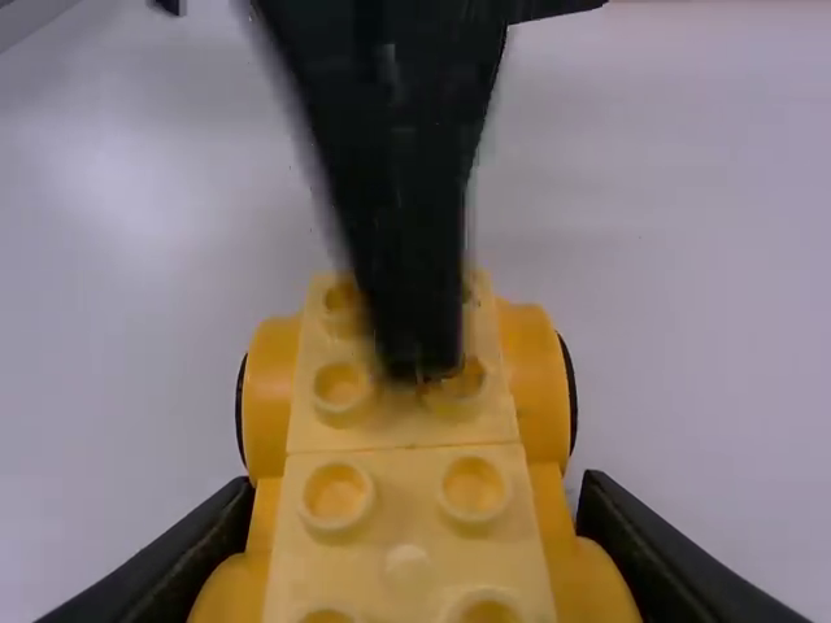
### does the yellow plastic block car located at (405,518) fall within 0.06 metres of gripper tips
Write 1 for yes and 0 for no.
1

